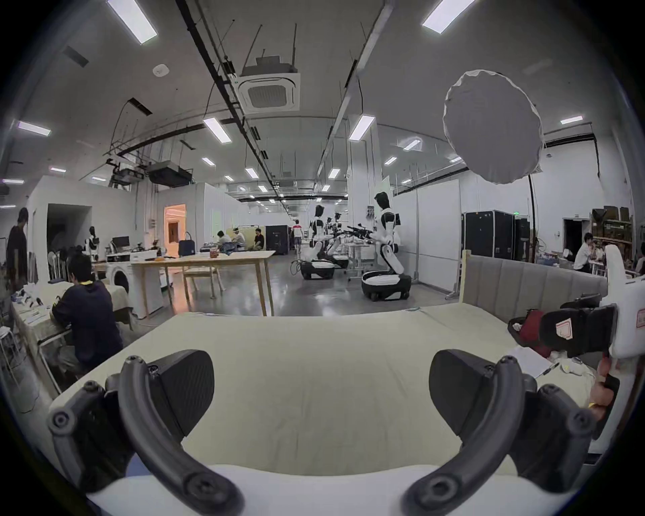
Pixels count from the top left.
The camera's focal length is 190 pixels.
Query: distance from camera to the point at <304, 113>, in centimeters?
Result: Approx. 502.2 cm.
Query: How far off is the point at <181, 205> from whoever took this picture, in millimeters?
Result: Approx. 5829 mm.
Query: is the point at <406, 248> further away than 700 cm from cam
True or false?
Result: False.
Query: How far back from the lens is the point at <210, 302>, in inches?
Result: Approx. 101.8 in.
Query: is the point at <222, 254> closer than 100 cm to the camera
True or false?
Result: False.
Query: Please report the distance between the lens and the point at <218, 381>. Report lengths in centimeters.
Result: Approx. 50.0 cm.
